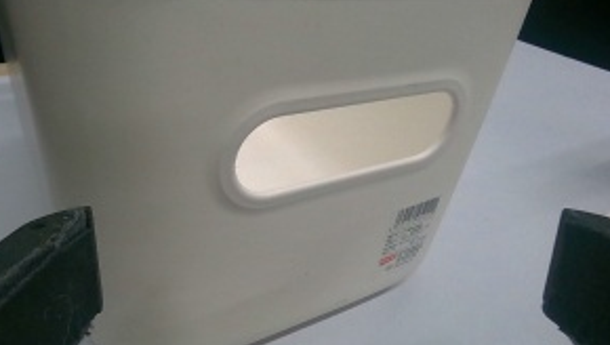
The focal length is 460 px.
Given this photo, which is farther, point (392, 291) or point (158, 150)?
point (392, 291)

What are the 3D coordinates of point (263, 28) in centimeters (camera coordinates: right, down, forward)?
(-1.1, -3.7, 11.8)

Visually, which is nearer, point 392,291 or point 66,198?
point 66,198

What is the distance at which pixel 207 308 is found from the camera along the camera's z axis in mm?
166

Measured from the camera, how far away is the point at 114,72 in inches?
4.29

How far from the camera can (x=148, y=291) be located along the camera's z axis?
0.15 m

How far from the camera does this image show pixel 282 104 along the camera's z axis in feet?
0.44

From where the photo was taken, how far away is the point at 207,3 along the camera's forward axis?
0.11m

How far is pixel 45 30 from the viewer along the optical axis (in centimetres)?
10.7

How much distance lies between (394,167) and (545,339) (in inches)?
5.13

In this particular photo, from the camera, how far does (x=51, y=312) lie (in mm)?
68

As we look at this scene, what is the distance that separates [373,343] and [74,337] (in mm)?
162

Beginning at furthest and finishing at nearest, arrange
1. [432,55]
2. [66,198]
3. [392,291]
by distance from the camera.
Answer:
[392,291] > [432,55] > [66,198]

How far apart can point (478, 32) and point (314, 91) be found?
70 millimetres

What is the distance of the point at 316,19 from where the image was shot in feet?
0.41

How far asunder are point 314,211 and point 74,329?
0.10 meters

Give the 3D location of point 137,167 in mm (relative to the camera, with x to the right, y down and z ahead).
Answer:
(-46, -1, 123)

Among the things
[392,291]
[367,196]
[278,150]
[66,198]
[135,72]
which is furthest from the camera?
[278,150]

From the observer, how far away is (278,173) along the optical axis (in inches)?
12.13

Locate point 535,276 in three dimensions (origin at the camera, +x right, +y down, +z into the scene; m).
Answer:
(0.134, 0.061, 0.269)

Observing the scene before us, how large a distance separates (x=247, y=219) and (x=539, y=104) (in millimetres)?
466

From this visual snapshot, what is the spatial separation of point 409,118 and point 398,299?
0.09m

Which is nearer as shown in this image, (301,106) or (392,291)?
(301,106)
